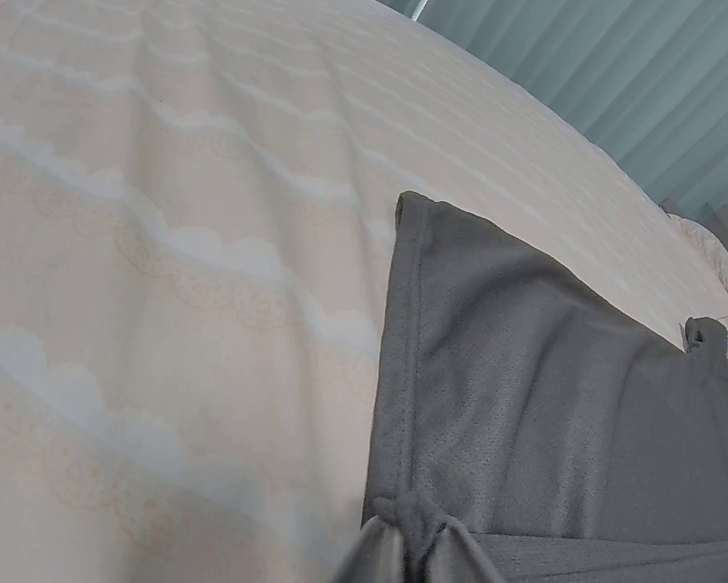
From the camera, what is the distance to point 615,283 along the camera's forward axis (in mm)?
312

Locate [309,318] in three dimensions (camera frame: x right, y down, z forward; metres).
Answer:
(-0.022, 0.011, 0.140)

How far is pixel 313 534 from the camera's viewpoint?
8.9 cm

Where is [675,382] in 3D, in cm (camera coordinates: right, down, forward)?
(29.6, 7.8, 23.7)

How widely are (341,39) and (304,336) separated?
1.552 ft

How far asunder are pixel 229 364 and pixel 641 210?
38.83 inches

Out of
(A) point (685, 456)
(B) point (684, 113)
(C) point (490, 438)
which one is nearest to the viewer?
(C) point (490, 438)

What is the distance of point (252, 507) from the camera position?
8.9 cm

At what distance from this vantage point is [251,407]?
109 mm

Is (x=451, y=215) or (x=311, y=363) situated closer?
(x=311, y=363)

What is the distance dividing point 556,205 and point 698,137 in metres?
1.528

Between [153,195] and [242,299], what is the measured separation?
7.1 cm

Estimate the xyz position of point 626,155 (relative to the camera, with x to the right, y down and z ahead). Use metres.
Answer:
(1.138, -0.657, 1.232)

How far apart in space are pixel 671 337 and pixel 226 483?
1.524 feet

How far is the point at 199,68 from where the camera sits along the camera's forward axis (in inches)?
9.02

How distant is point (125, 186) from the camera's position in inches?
5.60

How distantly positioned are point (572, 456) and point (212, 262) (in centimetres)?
19.0

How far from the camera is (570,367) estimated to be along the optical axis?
18.0 cm

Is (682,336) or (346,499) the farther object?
(682,336)

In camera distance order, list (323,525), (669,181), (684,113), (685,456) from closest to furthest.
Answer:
(323,525), (685,456), (684,113), (669,181)

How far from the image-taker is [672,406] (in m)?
0.213

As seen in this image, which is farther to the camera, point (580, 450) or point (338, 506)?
point (580, 450)

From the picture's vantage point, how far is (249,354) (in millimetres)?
120
